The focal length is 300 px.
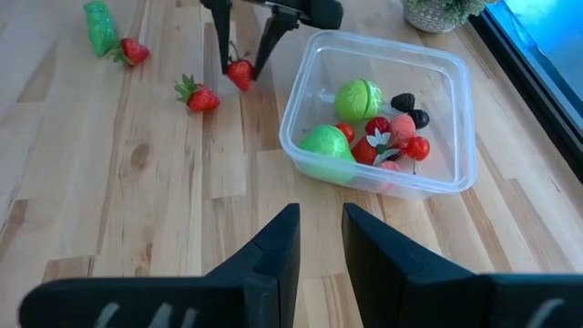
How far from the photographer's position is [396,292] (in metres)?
0.06

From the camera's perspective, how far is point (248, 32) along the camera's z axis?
406 millimetres

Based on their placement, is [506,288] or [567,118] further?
[567,118]

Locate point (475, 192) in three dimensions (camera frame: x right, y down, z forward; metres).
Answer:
(0.191, 0.028, 0.311)

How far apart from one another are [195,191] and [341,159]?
14.4 cm

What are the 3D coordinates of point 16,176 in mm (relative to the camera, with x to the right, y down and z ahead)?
(-268, 10, 283)

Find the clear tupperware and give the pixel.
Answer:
(455, 73)

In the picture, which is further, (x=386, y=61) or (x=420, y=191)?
(x=386, y=61)

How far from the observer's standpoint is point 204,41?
1.281ft

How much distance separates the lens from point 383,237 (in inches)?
3.04

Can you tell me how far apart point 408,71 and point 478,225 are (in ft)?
0.69

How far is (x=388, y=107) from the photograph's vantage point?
14.06 inches

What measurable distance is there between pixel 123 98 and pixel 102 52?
0.08m

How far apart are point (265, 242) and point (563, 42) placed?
59.1 centimetres

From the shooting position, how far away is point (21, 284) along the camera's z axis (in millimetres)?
239

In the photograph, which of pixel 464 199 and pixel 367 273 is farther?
pixel 464 199

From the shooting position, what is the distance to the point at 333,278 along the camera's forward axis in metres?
0.26

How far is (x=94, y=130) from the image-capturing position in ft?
1.03
